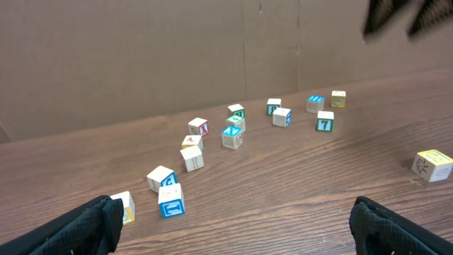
If the gripper shifted slightly left, as seen from its camera, would its distance to the white cube seen at x=192, y=156 become smaller or larger?
Smaller.
Which way could the lettered cube seen at x=433, y=163 slide in the image and risk hitting the white cube seen at x=192, y=156, left or right?
Left.
If you had to nudge the lettered cube seen at x=433, y=163 out of the gripper's reach, which direction, left or right, in the camera frame would you nudge it?
Right.
